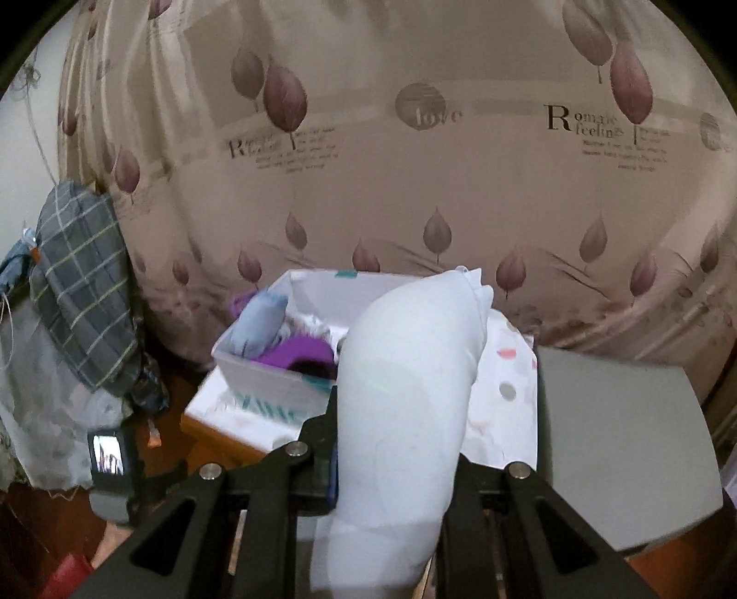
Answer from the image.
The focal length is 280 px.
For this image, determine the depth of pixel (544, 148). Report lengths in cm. The z-distance from the camera to pixel (544, 148) is 31.1 centimetres.
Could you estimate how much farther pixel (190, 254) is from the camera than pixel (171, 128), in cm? How much farther pixel (190, 254) is than pixel (171, 128) from the camera: 21.4 centimetres.
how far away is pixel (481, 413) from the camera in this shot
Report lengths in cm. Seen from the camera, pixel (481, 413) lies at a depth of 34.6 centimetres.
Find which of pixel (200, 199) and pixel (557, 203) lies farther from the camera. Between pixel (200, 199) and pixel (557, 203), the one lying at greater depth is pixel (200, 199).
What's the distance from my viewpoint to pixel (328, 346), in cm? Pixel (328, 346) has a depth from the camera of 38.2 centimetres.
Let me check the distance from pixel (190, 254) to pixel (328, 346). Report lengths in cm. Taking depth into account, pixel (190, 254) and pixel (328, 346) are 53.7 centimetres apart.
